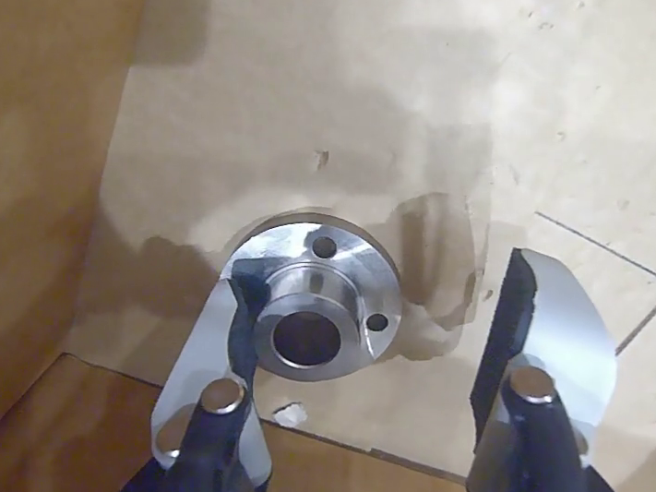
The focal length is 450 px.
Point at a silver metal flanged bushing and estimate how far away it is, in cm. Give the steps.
Position in the image: (328, 318)
Edge pixels: (284, 216), (352, 372)
Span in pixels = √((352 − 284)² + (372 − 216)²) = 170 px
Real span ≈ 5.3 cm
Distance = focal length × real span ÷ span in pixels = 450 × 5.3 ÷ 170 = 14.0 cm
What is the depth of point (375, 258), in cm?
13.1
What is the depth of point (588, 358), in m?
0.096
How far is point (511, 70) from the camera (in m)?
0.112
